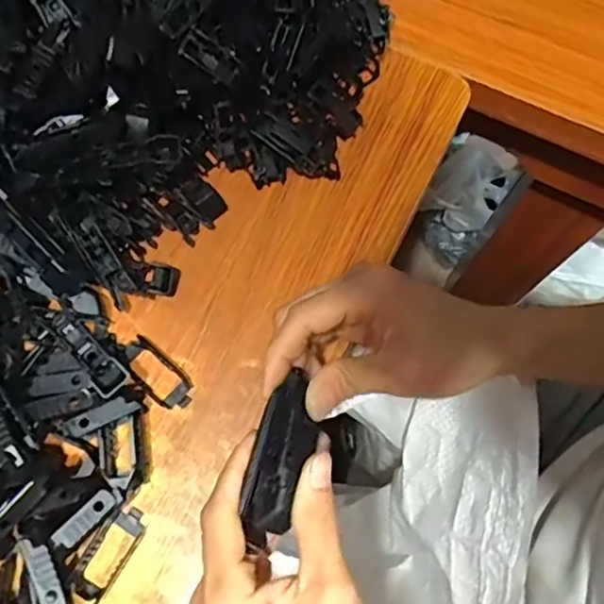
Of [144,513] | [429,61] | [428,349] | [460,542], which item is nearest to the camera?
[428,349]

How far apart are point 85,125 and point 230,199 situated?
3.98 inches

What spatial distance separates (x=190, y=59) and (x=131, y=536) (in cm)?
28.7

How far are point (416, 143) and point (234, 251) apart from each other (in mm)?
147

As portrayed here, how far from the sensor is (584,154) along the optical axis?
0.46 m

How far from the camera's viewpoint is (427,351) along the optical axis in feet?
0.91

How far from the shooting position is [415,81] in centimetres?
44.1

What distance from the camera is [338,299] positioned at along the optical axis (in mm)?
282

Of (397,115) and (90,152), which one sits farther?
(397,115)

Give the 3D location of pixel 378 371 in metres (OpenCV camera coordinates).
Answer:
(0.035, 0.031, 0.278)

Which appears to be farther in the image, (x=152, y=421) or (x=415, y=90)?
(x=415, y=90)

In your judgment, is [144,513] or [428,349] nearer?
[428,349]

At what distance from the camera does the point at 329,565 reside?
0.827 ft

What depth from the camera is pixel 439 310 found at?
11.33 inches

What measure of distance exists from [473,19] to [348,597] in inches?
15.87

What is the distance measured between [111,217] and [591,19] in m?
0.38

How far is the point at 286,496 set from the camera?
26.3 cm

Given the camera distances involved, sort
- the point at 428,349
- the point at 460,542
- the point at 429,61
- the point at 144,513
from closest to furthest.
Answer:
the point at 428,349 < the point at 144,513 < the point at 460,542 < the point at 429,61

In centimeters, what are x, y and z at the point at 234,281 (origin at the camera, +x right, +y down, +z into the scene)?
(-4.4, -1.3, 40.1)

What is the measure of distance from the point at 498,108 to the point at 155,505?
0.36 m

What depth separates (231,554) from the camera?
254mm

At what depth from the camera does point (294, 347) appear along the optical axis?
0.942ft

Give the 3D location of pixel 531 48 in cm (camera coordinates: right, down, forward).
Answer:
(16.9, -18.6, 45.4)
